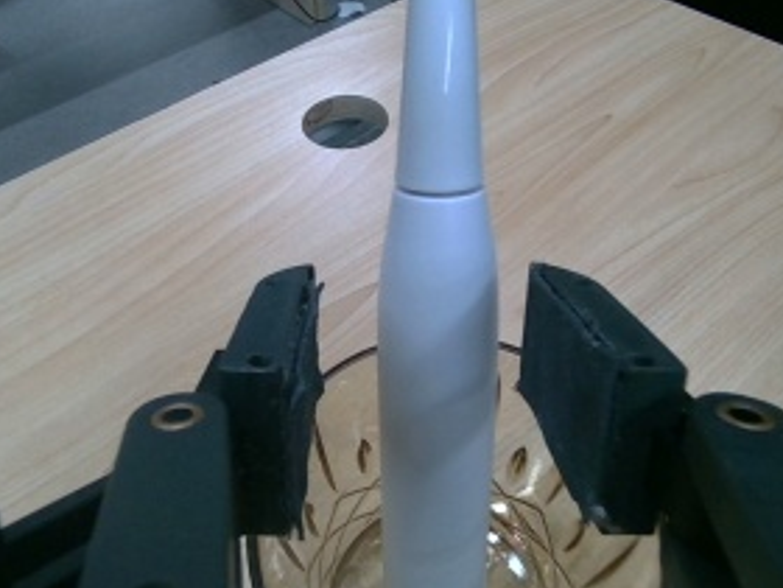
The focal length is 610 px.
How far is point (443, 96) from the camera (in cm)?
8.8
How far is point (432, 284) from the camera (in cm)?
9.2
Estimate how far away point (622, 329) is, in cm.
8.1
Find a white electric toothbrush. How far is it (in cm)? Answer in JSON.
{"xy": [437, 287], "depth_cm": 9.2}
